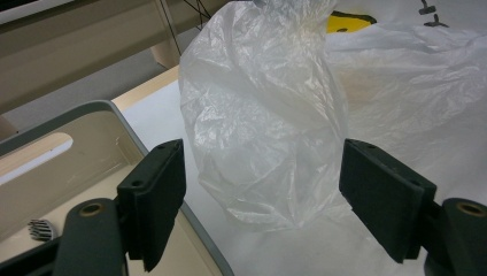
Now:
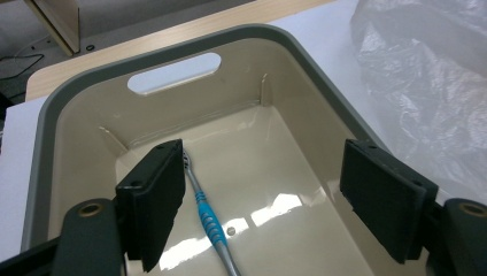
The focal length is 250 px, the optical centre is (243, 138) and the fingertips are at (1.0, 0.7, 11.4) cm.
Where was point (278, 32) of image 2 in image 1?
[103, 103]
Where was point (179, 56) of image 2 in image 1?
[27, 142]
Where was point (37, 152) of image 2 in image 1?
out of view
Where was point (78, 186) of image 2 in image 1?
out of view
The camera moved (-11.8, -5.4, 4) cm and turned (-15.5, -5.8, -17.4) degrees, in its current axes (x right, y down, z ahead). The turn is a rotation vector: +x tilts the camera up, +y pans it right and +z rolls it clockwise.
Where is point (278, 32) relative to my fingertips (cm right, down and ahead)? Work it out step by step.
Match in image 1: (103, 103)
Lens distortion: small
With the camera's turn undone = (103, 103) rotated by (15.5, 5.8, 17.4) degrees = (150, -6)
Parallax in x = 150 − 278 = -128 px
Pixels from centre = 150 − 243 = -93 px
Depth = (focal length × move right − pixels from centre × move ahead) ÷ parallax = (250 × (-11.8) − (-93) × 4) ÷ (-128) = (-2950 − (-372)) ÷ (-128) = -2578 ÷ (-128) = 20.1 cm
Right of the camera = (x − centre x) × depth ÷ focal length = (278 − 243) × 20.1 ÷ 250 = 2.8 cm
Down from the camera = (y − centre y) × depth ÷ focal length = (32 − 138) × 20.1 ÷ 250 = -8.5 cm
Offset = (right, down, depth) − fingertips = (2.8, -8.5, 20.1) − (1.0, 0.7, 11.4) = (1.8, -9.2, 8.7) cm
Between the fingers? no
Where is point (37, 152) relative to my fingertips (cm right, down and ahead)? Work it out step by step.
Match in image 1: out of view, so can't triangulate
Depth by eye ≈ 16.2 cm
Right of the camera ≈ -13.5 cm
Down from the camera ≈ 0.9 cm
Offset = (right, down, depth) − fingertips = (-13.5, 0.9, 16.2) − (1.0, 0.7, 11.4) = (-14.5, 0.2, 4.8) cm
Between the fingers? no
